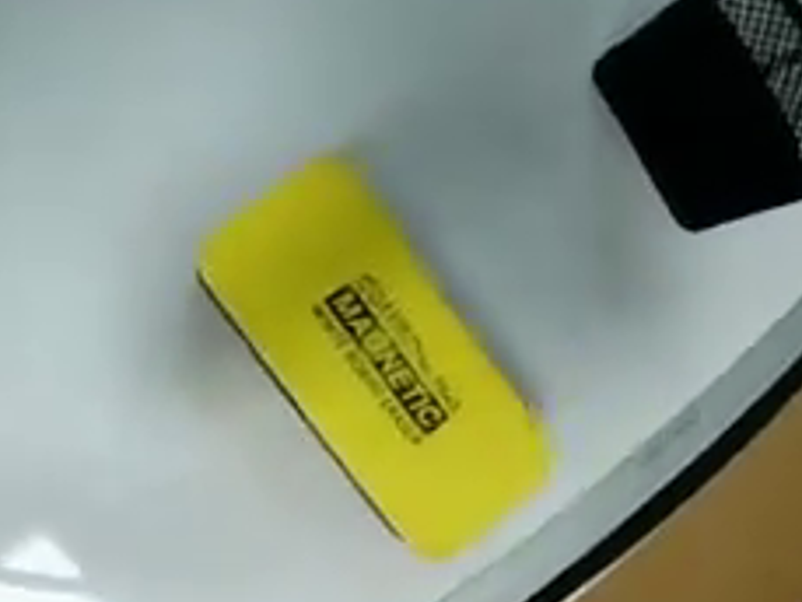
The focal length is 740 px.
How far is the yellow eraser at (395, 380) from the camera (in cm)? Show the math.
Physical span ≈ 10.9 cm
Opposite edges: (260, 200), (500, 519)
Span in the image = √((500 - 260)² + (519 - 200)²) = 399 px
Depth = focal length × physical span / span in the image = 740 × 10.9 / 399 = 20.2 cm
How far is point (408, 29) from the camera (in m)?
0.233
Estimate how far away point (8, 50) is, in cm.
20.5
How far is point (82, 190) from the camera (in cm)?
20.7
